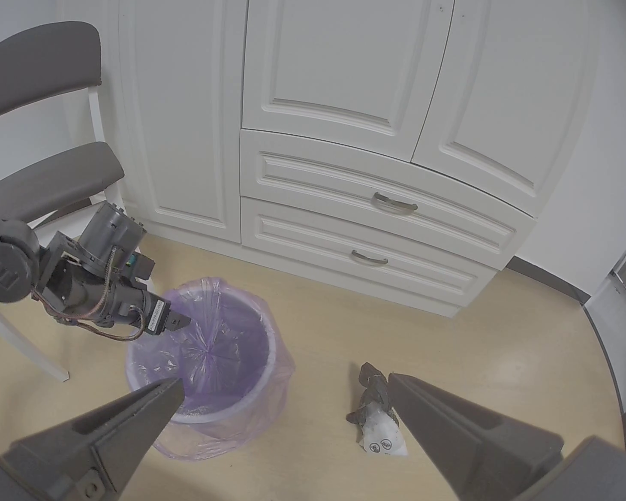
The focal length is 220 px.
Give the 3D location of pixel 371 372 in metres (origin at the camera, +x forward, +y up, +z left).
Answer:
(0.455, -0.268, -0.137)

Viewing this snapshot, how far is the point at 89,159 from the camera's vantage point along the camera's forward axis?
0.289 metres

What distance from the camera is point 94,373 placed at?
13.45 inches

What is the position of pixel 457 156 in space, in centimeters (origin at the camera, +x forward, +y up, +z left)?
(44.1, 20.9, -32.4)

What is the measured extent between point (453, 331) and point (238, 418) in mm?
773

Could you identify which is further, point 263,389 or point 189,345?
point 189,345

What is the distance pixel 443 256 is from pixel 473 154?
0.925 feet

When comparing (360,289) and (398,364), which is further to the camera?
(360,289)

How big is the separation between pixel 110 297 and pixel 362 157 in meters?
0.513

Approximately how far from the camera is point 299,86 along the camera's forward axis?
1.365 ft

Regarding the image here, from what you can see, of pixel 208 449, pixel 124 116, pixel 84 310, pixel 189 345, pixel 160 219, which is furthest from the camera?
pixel 160 219

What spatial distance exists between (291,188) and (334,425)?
57.9 cm

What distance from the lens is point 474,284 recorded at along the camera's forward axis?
625 millimetres

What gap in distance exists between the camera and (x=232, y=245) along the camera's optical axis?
2.390 feet

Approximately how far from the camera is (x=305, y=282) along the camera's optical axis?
74.9 centimetres

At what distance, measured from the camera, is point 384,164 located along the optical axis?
482 mm

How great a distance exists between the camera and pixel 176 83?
0.421 m

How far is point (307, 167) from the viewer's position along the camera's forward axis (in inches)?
20.52

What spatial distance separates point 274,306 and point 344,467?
0.462 metres

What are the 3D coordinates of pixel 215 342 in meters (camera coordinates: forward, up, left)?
(0.360, -0.167, 0.177)

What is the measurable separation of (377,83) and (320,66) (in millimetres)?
118

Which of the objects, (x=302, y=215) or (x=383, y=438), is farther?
(x=302, y=215)

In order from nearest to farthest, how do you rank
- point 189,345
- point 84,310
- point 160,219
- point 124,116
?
point 84,310
point 189,345
point 124,116
point 160,219
